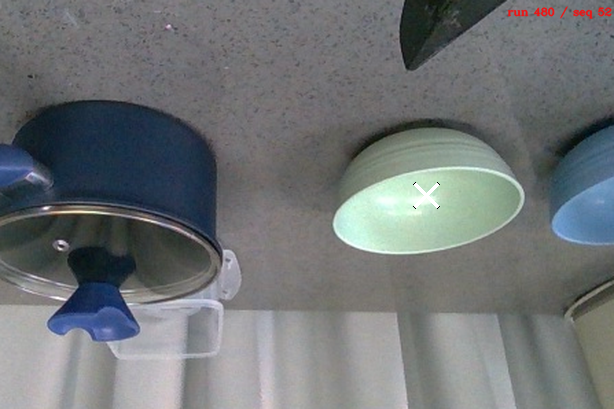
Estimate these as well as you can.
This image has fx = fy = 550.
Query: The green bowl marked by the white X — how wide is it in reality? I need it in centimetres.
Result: about 12.3 cm
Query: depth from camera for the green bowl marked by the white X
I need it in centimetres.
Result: about 45.2 cm
